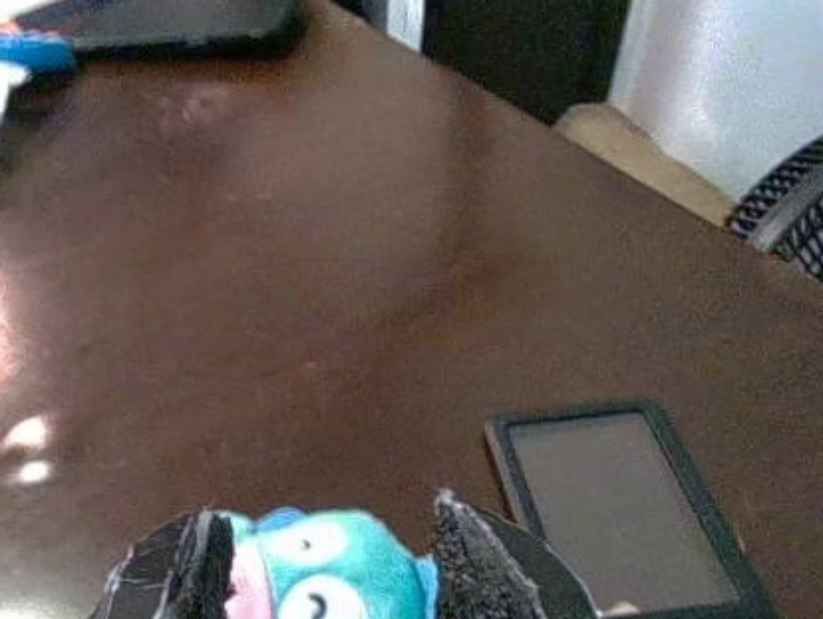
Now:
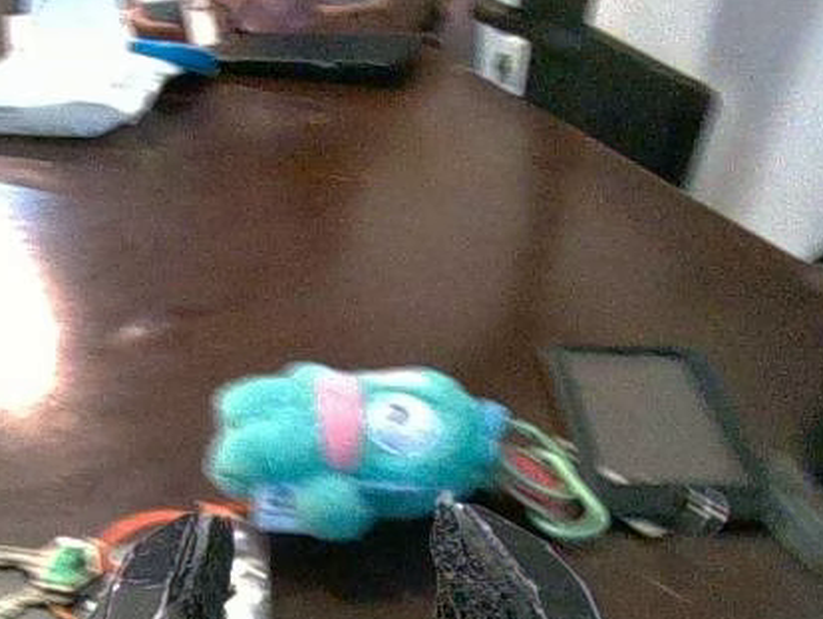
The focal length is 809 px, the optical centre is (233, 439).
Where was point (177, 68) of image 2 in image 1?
[26, 72]
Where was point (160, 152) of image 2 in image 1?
[21, 184]
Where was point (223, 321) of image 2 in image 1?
[113, 427]
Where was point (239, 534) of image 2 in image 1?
out of view
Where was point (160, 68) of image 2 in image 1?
[4, 78]
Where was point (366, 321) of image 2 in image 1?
[278, 405]
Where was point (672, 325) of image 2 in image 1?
[625, 365]
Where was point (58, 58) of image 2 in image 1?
out of view
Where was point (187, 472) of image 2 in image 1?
out of view
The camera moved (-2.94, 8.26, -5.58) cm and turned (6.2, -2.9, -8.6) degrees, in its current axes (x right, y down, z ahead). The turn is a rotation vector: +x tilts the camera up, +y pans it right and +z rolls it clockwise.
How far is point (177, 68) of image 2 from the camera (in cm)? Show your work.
Same point in image 1: (26, 72)
Lens distortion: small
Corrected for the turn = (26, 72) rotated by (-6.2, 2.9, 8.6) degrees = (124, 154)
Parallax in y = 154 - 68 = 86 px
Pixels from centre = 154 - 439 = -285 px
Depth = (focal length * move down - pixels from centre * move ahead) / parallax = (809 * 8.26 - (-285) * (-5.58)) / 86 = (6682.34 - 1590.3) / 86 = 5092.04 / 86 = 59.2 cm
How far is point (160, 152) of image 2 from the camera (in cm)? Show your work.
Same point in image 1: (21, 184)
Lens distortion: small
Corrected for the turn = (21, 184) rotated by (-6.2, 2.9, 8.6) degrees = (102, 255)
Parallax in y = 255 - 152 = 103 px
Pixels from centre = 255 - 439 = -184 px
Depth = (focal length * move down - pixels from centre * move ahead) / parallax = (809 * 8.26 - (-184) * (-5.58)) / 103 = (6682.34 - 1026.72) / 103 = 5655.62 / 103 = 54.9 cm
